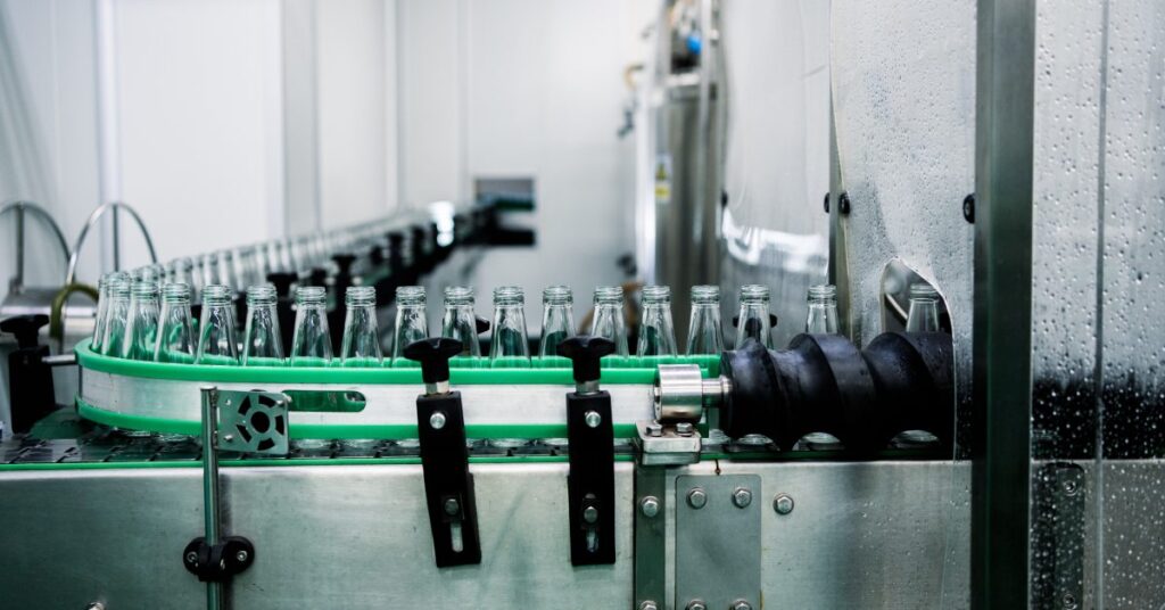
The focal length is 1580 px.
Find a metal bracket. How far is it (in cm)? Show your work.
Pixel: (447, 480)
Edges: (436, 394), (459, 565)
Apparent span = sqrt((459 - 436)^2 + (565 - 394)^2) = 173 px
True span: about 19.7 cm
Distance from the camera = focal length * true span / apparent span = 1580 * 19.7 / 173 = 179.9 cm
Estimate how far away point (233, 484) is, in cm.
185.5
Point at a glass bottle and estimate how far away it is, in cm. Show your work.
Pixel: (115, 316)
Edges: (110, 355), (122, 277)
Apparent span = sqrt((122 - 110)^2 + (355 - 277)^2) = 79 px
True span: about 10.3 cm
Distance from the camera = focal length * true span / apparent span = 1580 * 10.3 / 79 = 206.0 cm
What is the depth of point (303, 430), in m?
1.891
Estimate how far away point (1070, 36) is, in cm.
173.2
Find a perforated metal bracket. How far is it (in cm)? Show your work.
Pixel: (253, 421)
Edges: (219, 414), (287, 429)
Apparent span = sqrt((287 - 219)^2 + (429 - 414)^2) = 70 px
True span: about 8.2 cm
Distance from the camera = focal length * true span / apparent span = 1580 * 8.2 / 70 = 185.1 cm
